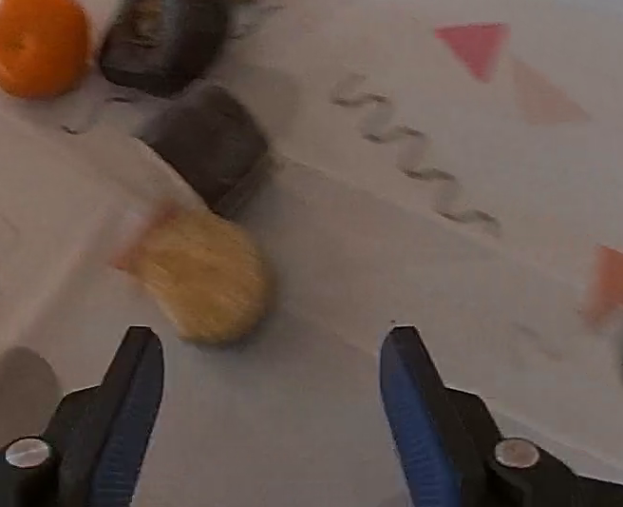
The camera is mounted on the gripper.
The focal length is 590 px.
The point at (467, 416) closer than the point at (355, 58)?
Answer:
yes
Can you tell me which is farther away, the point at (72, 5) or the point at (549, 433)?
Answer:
the point at (72, 5)
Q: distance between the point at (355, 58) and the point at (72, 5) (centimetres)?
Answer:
~9.8 centimetres
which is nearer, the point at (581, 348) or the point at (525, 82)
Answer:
the point at (581, 348)
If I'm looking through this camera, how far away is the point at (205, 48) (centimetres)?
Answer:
~16.9 centimetres
